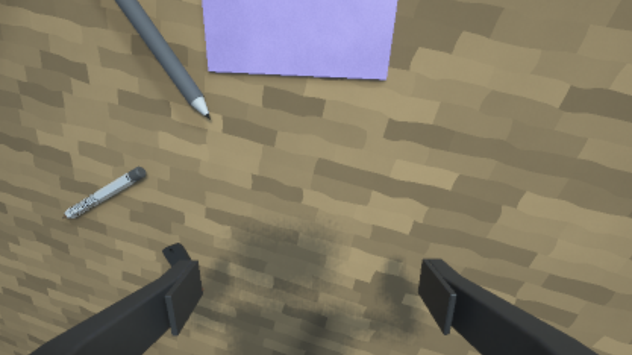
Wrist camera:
**Which is closest to the gripper fingers — the pencil at (105,193) or the key?**
key

**Vertically, in the tool's frame, how far is it from the tool tip's line to the spot at pixel (293,62), in m? Count down as positive.**
-0.102

**How far must I push the gripper forward so the fingertips line up with the spot at pixel (293,62), in m?**
0.050

**Lateral offset, tool tip to the spot at pixel (293,62), in m? Count right as positive.**
-0.009

